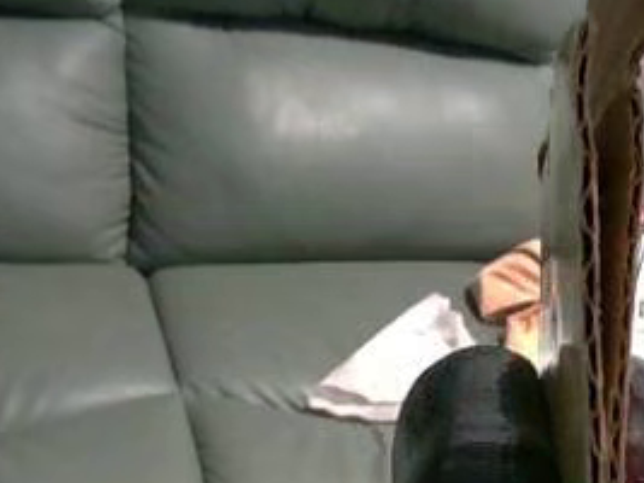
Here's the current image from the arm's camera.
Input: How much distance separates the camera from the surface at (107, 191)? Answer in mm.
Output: 1038
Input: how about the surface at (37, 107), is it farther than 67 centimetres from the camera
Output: Yes.
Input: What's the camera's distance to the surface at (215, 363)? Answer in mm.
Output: 870
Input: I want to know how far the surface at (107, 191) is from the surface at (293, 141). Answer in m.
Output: 0.194
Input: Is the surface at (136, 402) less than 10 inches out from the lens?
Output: No.
